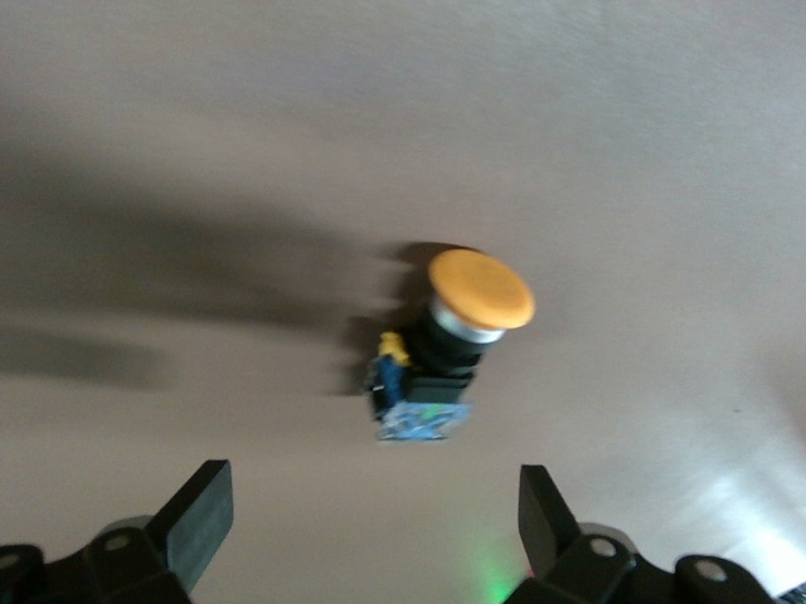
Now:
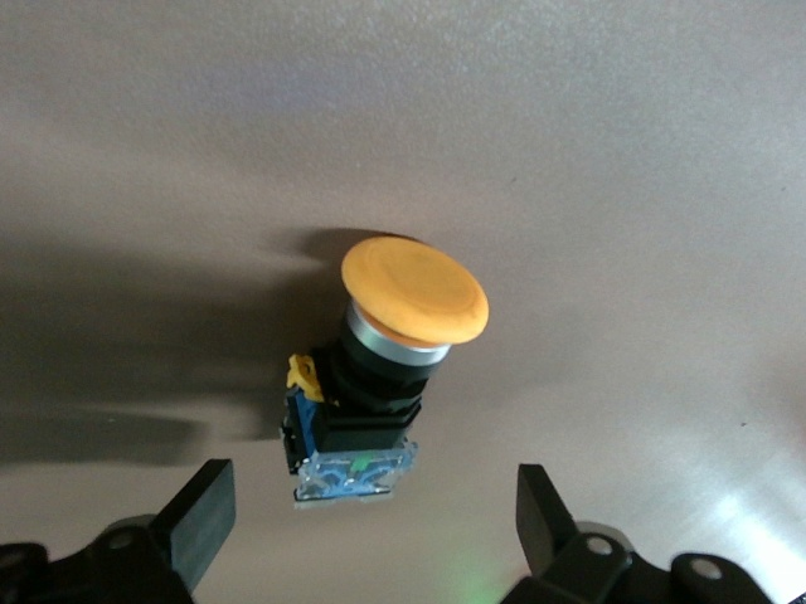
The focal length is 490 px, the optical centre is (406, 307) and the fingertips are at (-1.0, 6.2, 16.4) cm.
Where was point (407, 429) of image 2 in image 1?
[465, 389]
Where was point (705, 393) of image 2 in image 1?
[702, 381]
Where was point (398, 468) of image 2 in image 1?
[454, 420]
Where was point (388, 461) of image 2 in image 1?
[448, 413]
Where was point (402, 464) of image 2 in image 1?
[457, 417]
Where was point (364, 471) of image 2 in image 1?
[430, 420]
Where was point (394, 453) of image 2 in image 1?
[453, 408]
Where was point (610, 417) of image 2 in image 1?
[619, 396]
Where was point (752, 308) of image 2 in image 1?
[744, 311]
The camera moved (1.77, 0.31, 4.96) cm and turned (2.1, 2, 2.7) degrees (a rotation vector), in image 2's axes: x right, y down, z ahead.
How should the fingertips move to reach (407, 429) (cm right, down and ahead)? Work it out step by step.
Match in image 1: (465, 389)
Lens distortion: small
Without the rotation = (465, 389) rotated by (-2.1, -2, -2.7) degrees = (452, 405)
Shift in x = 452 - 407 = 45 px
Pixels from centre = 452 - 406 = 46 px
Depth = (focal length · move right - pixels from centre · move ahead) / shift = (490 · 1.77 - 46 · 4.96) / 45 = (867.3 - 228.16) / 45 = 639.14 / 45 = 14.2 cm
Right of the camera = (x - centre x) · depth / focal length = (407 - 406) · 14.2 / 490 = 0.0 cm
Down from the camera = (y - centre y) · depth / focal length = (429 - 307) · 14.2 / 490 = 3.5 cm
From the fingertips = (right, down, depth) - fingertips = (0.0, 3.5, 14.2) - (-1.0, 6.2, 16.4) = (1.0, -2.7, -2.2) cm
Between the fingers? no
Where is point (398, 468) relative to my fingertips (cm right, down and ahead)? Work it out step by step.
Match in image 1: (454, 420)
Lens distortion: small
Without the rotation = (454, 420) rotated by (-2.1, -2, -2.7) degrees = (443, 437)
Shift in x = 443 - 398 = 45 px
Pixels from centre = 443 - 406 = 37 px
Depth = (focal length · move right - pixels from centre · move ahead) / shift = (490 · 1.77 - 37 · 4.96) / 45 = (867.3 - 183.52) / 45 = 683.78 / 45 = 15.2 cm
Right of the camera = (x - centre x) · depth / focal length = (398 - 406) · 15.2 / 490 = -0.2 cm
Down from the camera = (y - centre y) · depth / focal length = (468 - 307) · 15.2 / 490 = 5.0 cm
From the fingertips = (right, down, depth) - fingertips = (-0.2, 5.0, 15.2) - (-1.0, 6.2, 16.4) = (0.8, -1.2, -1.2) cm
Between the fingers? maybe
